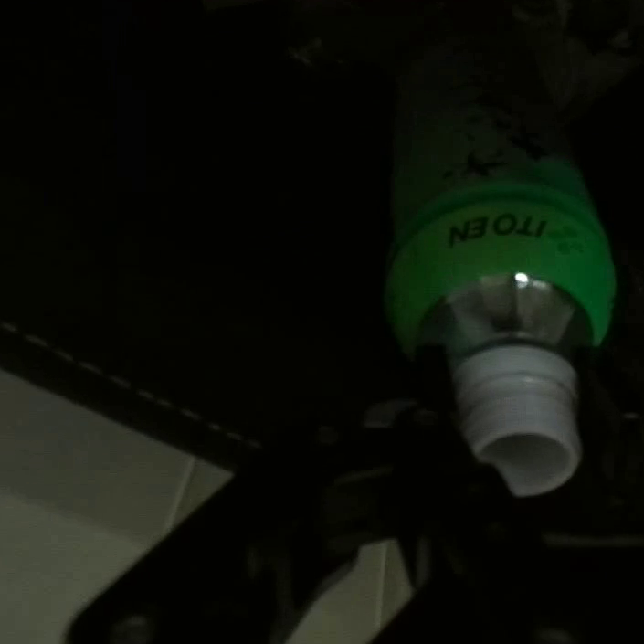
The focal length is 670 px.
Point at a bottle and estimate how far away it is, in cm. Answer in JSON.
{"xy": [500, 291], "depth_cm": 16.6}
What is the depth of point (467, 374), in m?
0.155
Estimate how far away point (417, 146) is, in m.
0.217
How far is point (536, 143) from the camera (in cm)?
20.0
